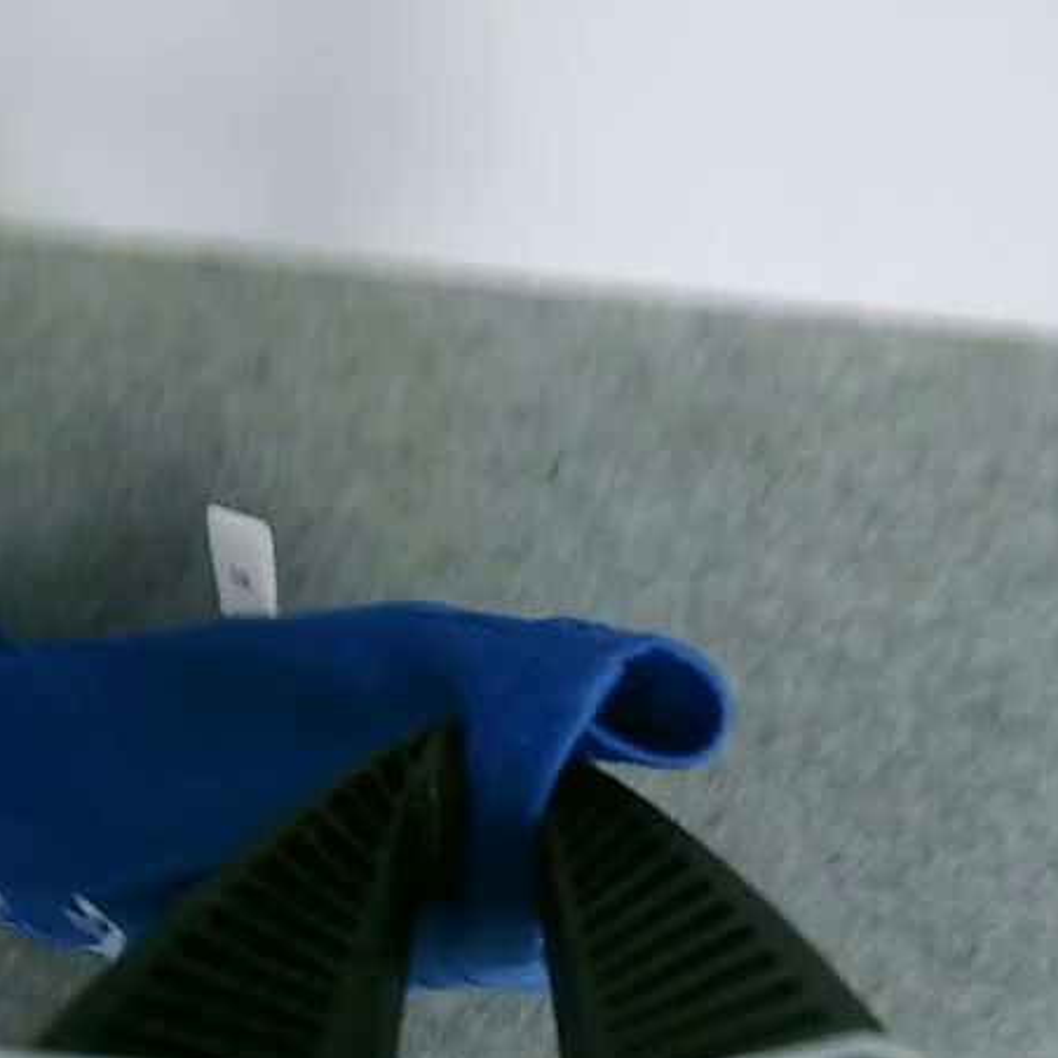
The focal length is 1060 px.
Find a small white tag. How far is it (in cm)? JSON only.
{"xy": [240, 564], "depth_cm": 39.1}
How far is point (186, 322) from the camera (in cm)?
44.5
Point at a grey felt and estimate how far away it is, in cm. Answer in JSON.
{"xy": [970, 611], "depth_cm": 37.0}
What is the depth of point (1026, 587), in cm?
37.4
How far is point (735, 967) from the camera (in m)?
0.090
